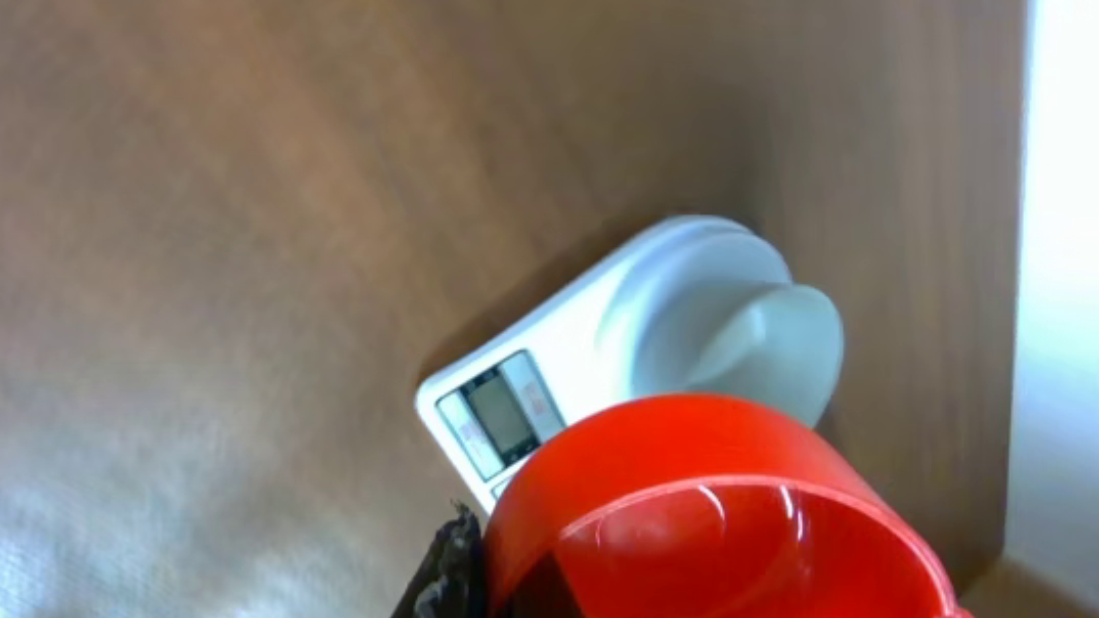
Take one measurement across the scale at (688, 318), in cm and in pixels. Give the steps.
True span ≈ 21.4 cm
Opposite edges: (419, 408), (826, 299)
Span in the image = √((826 - 419)² + (408 - 299)²) = 421 px
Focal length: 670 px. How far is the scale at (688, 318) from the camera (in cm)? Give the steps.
Distance from the camera = focal length · true span / span in the image = 670 · 21.4 / 421 = 34.1 cm
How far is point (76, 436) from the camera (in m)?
0.272
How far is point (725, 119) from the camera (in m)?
0.375
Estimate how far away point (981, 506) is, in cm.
81.3
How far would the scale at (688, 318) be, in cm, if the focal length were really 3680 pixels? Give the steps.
Distance from the camera = focal length · true span / span in the image = 3680 · 21.4 / 421 = 187.1 cm
